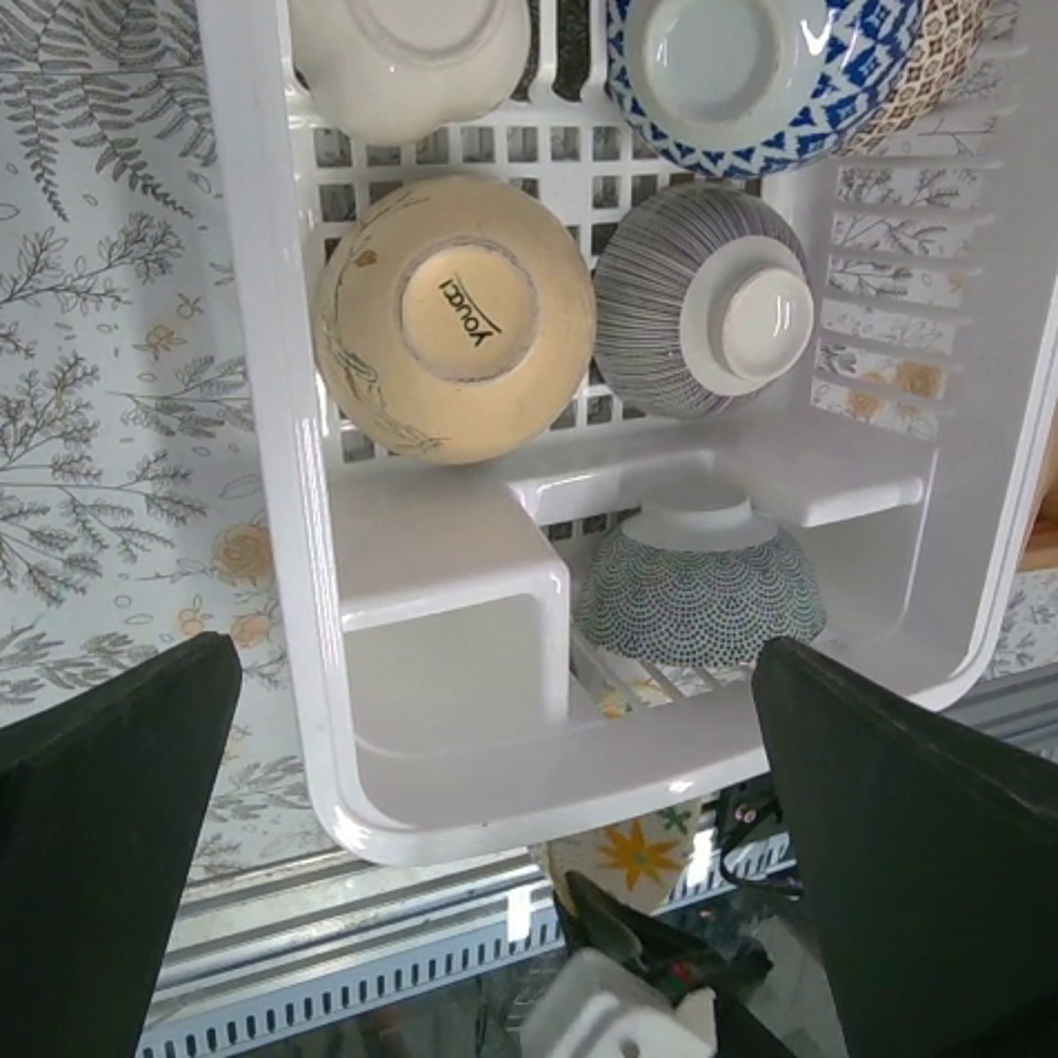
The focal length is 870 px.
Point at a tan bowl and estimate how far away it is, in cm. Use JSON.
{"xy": [456, 292], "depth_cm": 29.0}
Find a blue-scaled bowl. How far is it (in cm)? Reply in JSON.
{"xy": [739, 81], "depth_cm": 28.8}
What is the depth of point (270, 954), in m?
0.48
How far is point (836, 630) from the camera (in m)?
0.42
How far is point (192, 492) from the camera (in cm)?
36.8
